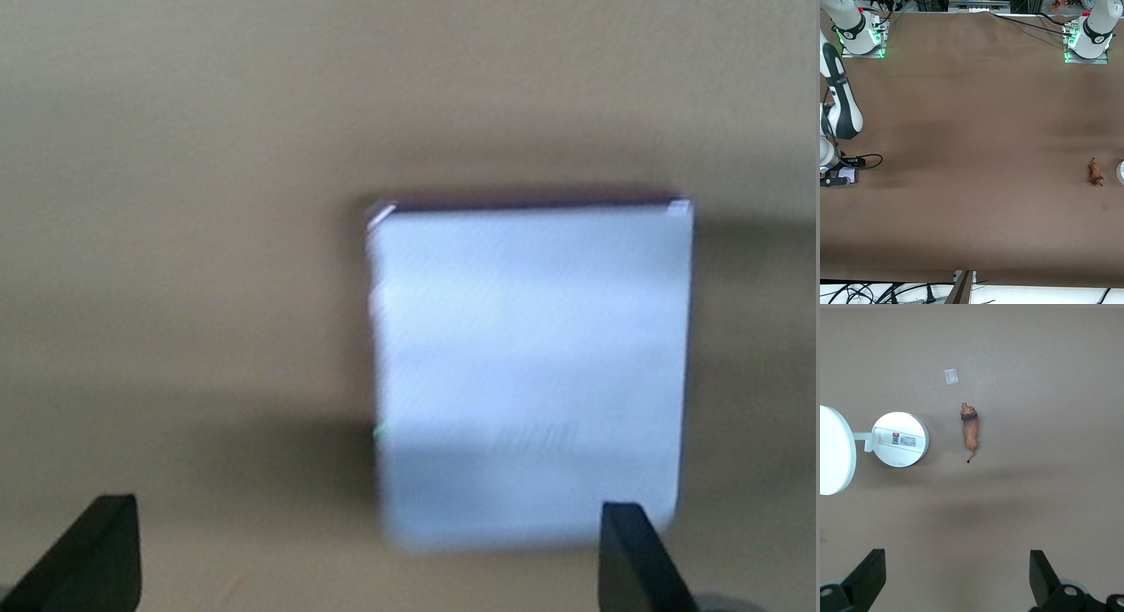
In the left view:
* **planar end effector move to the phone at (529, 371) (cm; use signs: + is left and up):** -3.5, +2.4
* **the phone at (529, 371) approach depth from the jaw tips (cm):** 2.7
